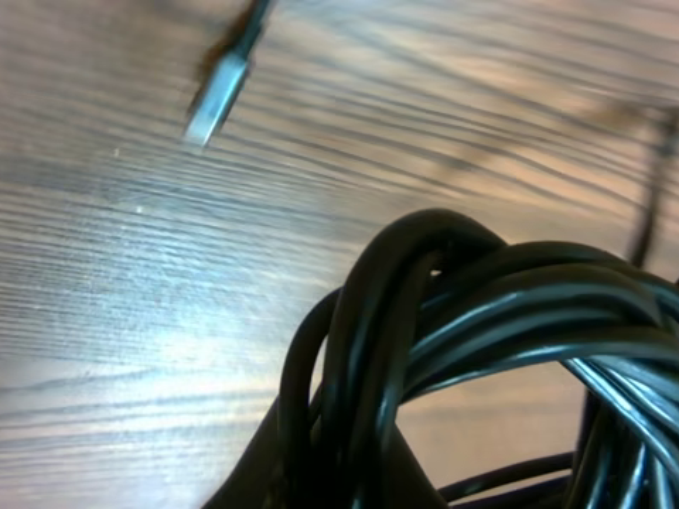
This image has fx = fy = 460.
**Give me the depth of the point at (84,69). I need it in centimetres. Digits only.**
14.5

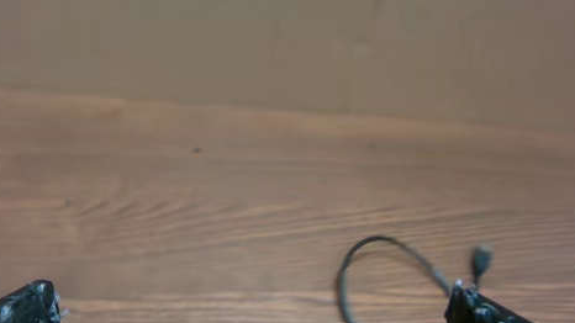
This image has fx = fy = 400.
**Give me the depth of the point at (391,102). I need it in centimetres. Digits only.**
72.2

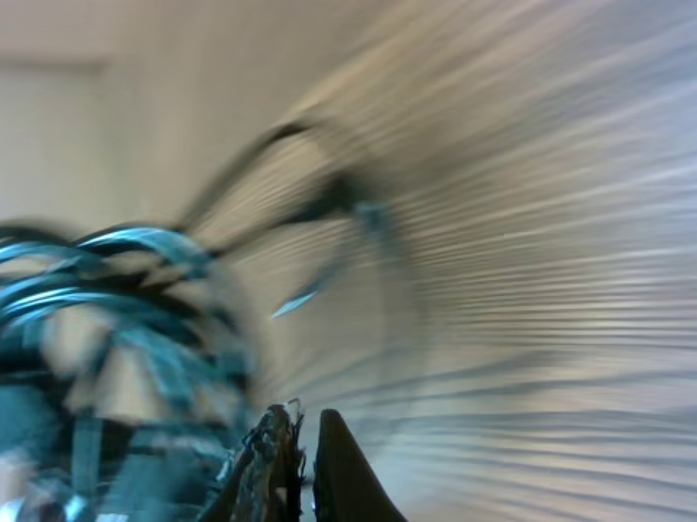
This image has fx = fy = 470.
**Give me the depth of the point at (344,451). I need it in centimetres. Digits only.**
7.3

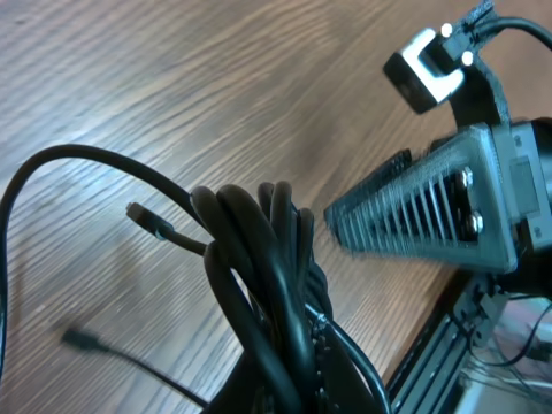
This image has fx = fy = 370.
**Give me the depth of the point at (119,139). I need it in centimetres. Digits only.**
29.8

